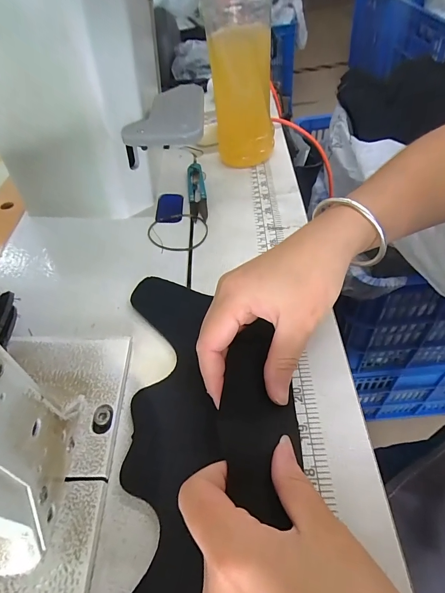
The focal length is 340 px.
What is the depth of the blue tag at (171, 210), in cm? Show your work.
Endpoints: (169, 193), (169, 223)
Physical size ≈ 3.3 cm
Size in the image = 223 - 193 = 30 px
Distance = focal length × physical size / size in the image = 340 × 3.3 / 30 = 37.4 cm
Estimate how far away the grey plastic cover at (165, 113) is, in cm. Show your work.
Endpoints: (121, 130), (203, 130)
Physical size ≈ 7.7 cm
Size in the image = 203 - 121 = 82 px
Distance = focal length × physical size / size in the image = 340 × 7.7 / 82 = 31.9 cm
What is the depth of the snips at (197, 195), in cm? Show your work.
Endpoints: (195, 161), (199, 216)
Physical size ≈ 6.4 cm
Size in the image = √((199 - 195)² + (216 - 161)²) = 55 px
Distance = focal length × physical size / size in the image = 340 × 6.4 / 55 = 39.6 cm
